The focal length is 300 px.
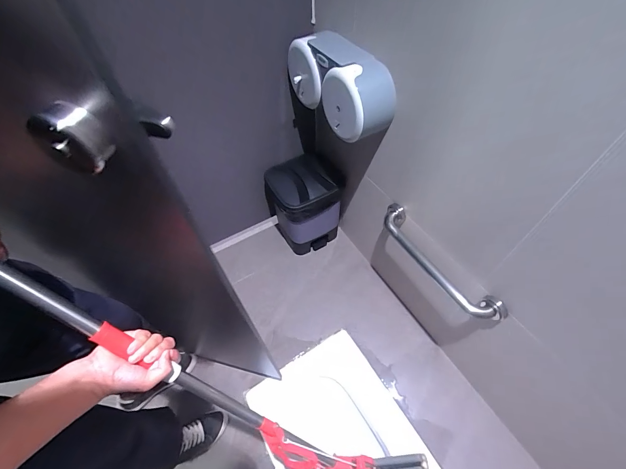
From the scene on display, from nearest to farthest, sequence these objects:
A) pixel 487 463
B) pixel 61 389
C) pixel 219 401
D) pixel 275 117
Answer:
pixel 61 389
pixel 219 401
pixel 487 463
pixel 275 117

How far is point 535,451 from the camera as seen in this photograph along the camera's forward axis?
82.5cm

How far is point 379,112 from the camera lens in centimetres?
78.7

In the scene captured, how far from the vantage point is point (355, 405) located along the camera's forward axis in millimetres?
1024

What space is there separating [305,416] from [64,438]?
694 millimetres

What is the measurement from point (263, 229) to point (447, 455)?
3.497 feet

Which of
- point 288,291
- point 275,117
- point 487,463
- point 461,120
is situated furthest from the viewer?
point 288,291

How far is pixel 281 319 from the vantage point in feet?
3.876

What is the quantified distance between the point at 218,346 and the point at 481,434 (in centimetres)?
85.4

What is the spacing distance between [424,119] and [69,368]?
2.780 feet

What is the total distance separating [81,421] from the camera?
56.8cm

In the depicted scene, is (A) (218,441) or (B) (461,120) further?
(A) (218,441)

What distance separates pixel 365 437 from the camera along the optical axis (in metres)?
0.968

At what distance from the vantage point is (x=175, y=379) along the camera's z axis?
1.574 ft

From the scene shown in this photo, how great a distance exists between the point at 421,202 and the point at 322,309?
572mm

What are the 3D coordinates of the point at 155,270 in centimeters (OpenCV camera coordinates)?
(-48.3, 11.0, 92.5)

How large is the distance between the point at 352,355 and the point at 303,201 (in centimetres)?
58.1

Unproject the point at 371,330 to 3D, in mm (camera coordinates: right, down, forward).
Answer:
(219, 361, 1142)

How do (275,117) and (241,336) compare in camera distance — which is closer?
(241,336)

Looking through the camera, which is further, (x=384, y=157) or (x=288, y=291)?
(x=288, y=291)

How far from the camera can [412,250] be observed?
860mm

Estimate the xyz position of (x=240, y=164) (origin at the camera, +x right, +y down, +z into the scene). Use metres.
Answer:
(-0.318, -0.309, 1.333)

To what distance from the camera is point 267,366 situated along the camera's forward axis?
992mm
